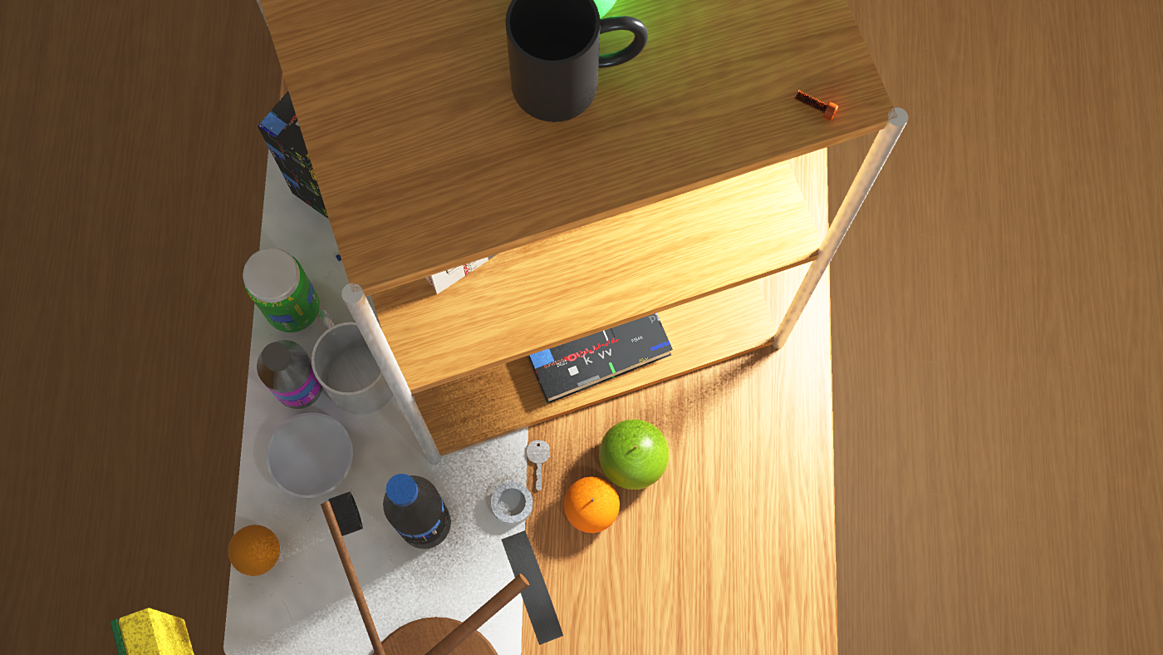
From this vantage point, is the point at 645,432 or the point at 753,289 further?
the point at 753,289

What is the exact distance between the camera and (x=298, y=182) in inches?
63.91

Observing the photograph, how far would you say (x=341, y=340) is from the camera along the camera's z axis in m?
1.602

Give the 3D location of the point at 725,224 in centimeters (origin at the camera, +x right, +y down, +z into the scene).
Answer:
(14.0, -10.0, 135.0)

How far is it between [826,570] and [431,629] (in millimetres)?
451

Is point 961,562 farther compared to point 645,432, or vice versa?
point 961,562

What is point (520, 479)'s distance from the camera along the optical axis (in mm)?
1605

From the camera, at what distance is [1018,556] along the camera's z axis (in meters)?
2.444

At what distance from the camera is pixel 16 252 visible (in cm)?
258.9

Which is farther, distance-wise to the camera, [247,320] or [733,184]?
[247,320]

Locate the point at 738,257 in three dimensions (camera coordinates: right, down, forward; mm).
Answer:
(152, -68, 1341)

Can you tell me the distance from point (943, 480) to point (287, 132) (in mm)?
1454

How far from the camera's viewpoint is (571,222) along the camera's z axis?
1022 mm

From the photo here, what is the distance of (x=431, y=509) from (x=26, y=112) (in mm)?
1644

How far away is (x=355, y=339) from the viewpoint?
1.613 m

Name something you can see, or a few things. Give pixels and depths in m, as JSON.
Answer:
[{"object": "mug", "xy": [561, 40], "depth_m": 1.052}, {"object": "jar", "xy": [281, 289], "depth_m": 1.532}]

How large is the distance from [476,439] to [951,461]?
119.2 cm

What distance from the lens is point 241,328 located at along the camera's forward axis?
255.1cm
